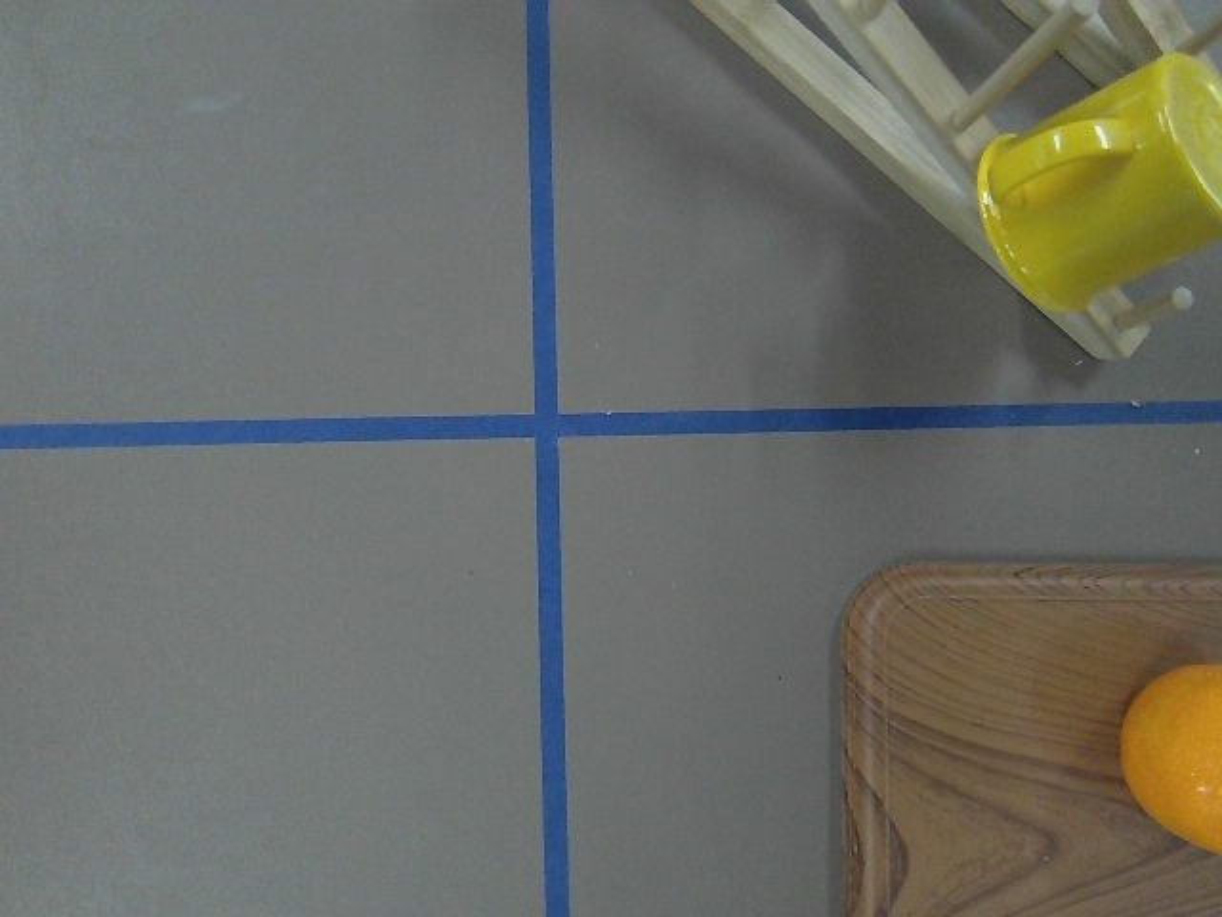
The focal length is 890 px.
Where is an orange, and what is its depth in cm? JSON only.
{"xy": [1184, 753], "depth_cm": 33.1}
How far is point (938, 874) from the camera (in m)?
0.36
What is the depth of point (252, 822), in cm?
36.3
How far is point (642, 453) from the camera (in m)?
0.38
